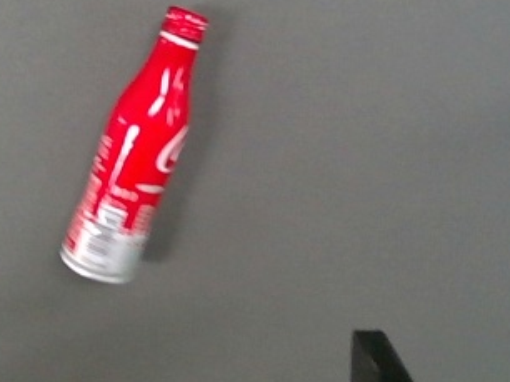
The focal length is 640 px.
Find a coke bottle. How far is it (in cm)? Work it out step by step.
Location: (134, 147)
Edges: (90, 279), (191, 11)
Span in pixels = √((191 − 90)² + (279 − 11)²) = 286 px
Actual span ≈ 18.8 cm
Depth = focal length × actual span ÷ span in pixels = 640 × 18.8 ÷ 286 = 42.1 cm
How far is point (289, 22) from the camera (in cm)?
44.8
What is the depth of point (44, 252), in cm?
47.2
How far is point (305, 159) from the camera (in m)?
0.46
